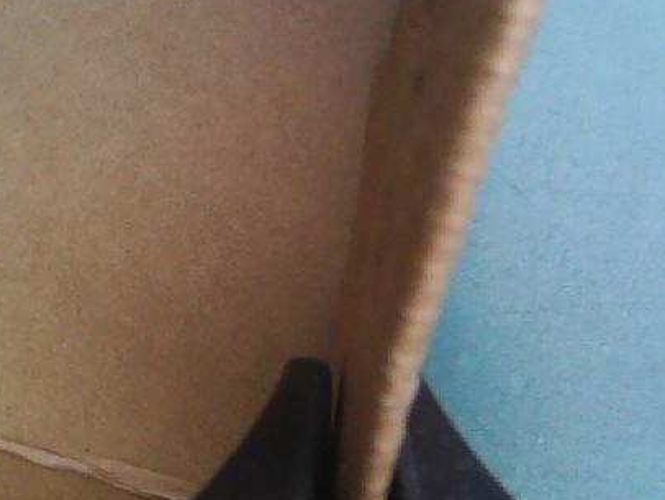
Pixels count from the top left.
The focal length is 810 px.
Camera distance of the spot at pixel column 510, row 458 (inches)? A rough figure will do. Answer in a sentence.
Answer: The range from the camera to the spot at pixel column 510, row 458 is 12 inches.
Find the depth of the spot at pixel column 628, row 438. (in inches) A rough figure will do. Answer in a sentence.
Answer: The distance between the lens and the spot at pixel column 628, row 438 is 12 inches.
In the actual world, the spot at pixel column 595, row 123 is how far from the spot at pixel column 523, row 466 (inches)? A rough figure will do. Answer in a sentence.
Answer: As the crow flies, the spot at pixel column 595, row 123 to the spot at pixel column 523, row 466 is 5 inches.
